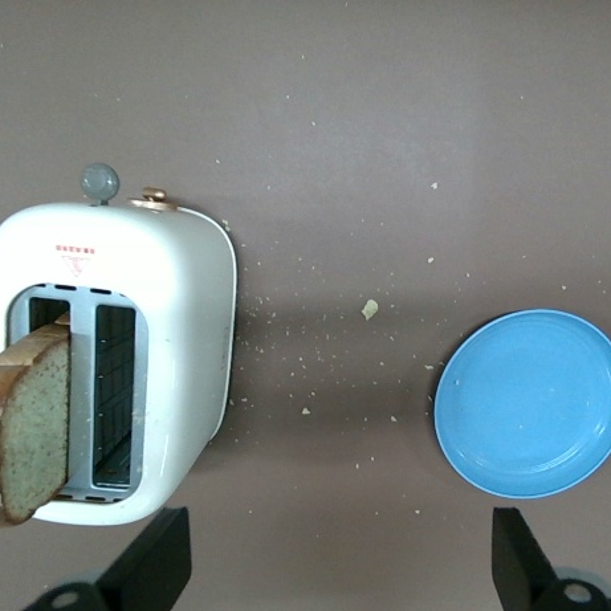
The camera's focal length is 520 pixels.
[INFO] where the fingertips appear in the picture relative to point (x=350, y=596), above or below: above
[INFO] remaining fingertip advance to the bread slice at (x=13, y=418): 11.5 cm
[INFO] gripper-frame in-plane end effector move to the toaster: left by 13.9 cm / up by 8.2 cm
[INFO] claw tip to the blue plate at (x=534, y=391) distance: 40.5 cm
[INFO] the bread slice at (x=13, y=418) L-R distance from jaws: left by 18.8 cm
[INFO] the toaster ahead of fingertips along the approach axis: 16.7 cm
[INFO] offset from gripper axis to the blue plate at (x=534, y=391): right by 17.4 cm / down by 3.9 cm
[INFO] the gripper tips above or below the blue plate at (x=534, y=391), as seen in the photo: below
